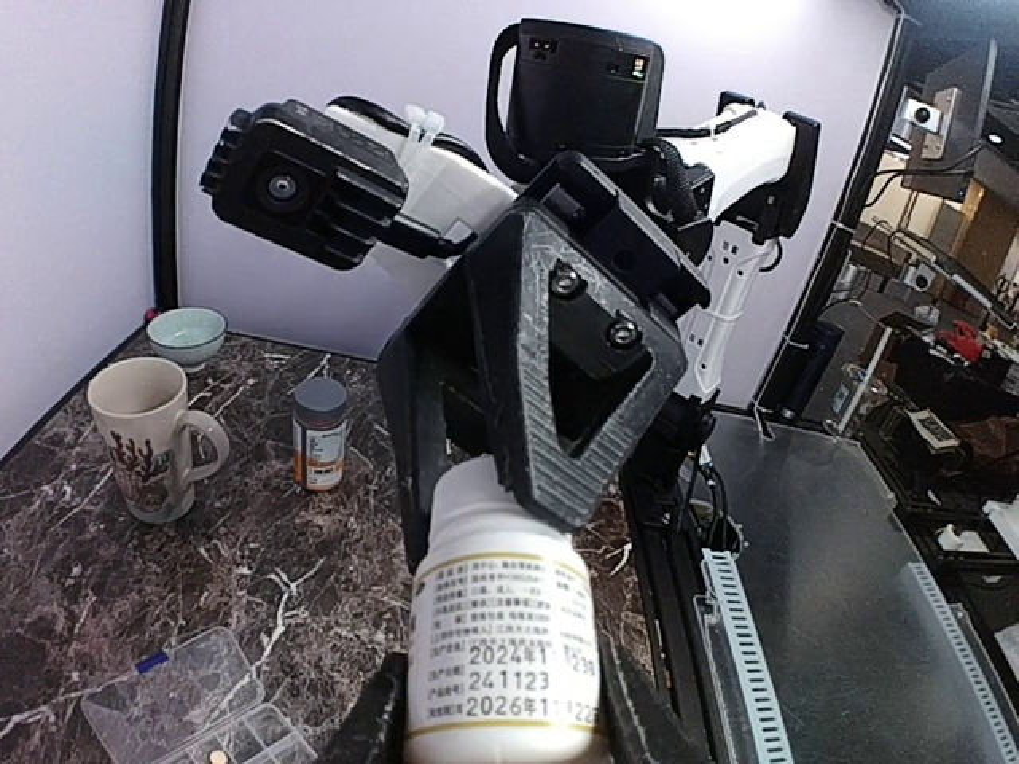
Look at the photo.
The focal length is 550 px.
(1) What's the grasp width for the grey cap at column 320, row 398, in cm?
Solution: 5.0 cm
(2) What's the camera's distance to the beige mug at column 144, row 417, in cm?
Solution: 37.2 cm
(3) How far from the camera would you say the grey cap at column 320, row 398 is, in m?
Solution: 0.492 m
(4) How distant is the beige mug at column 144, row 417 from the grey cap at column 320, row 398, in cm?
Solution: 16.8 cm
